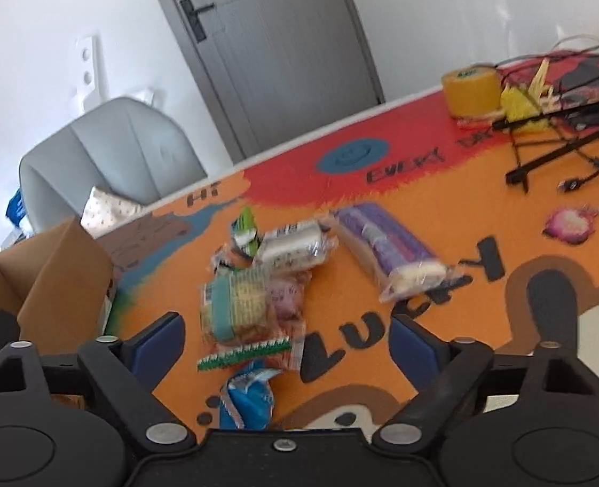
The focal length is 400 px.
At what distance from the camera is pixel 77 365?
0.272 feet

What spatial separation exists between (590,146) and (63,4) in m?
2.104

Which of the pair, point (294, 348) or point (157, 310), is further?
point (157, 310)

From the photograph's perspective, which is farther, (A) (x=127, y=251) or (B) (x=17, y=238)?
(B) (x=17, y=238)

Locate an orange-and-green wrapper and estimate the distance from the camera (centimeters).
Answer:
(247, 349), 24.9 centimeters

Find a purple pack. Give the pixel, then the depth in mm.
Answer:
(386,245), 282 mm

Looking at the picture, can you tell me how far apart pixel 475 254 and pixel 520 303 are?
6.1 cm

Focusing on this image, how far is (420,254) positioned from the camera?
0.272 meters

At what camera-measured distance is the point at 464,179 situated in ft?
1.213

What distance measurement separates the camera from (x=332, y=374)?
0.825 feet

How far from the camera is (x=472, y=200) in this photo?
1.115 feet

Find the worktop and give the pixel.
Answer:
(489, 316)

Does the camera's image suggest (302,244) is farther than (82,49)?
No

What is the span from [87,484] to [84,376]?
0.046m

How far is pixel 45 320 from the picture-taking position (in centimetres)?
27.5

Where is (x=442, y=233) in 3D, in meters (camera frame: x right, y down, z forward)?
(0.120, -0.008, 0.320)

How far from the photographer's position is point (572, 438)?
0.161 feet

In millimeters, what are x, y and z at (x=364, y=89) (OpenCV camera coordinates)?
(349, -809, 1988)

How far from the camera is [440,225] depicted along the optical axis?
33.0cm

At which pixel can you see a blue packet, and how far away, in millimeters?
(247, 397), 222 millimeters

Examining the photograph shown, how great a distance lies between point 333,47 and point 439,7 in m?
0.868
